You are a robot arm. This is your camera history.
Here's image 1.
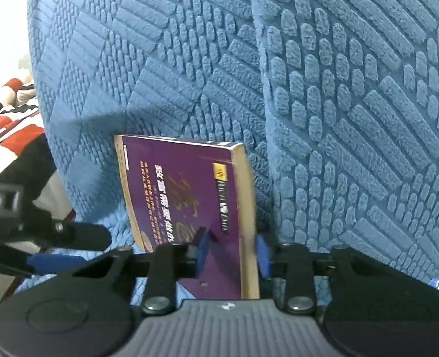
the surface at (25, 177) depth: 13in.
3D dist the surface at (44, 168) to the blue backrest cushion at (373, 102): 19in.
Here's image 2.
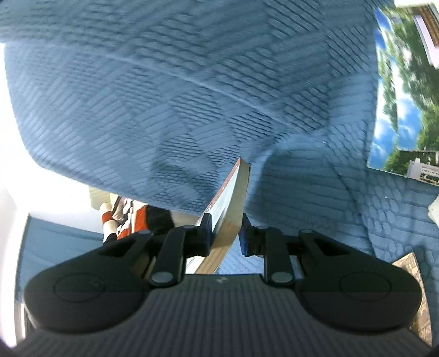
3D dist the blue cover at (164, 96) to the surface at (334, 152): 9in.
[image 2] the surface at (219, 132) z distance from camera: 12in.
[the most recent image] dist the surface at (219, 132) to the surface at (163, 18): 8in.
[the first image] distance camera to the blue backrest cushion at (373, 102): 4in.
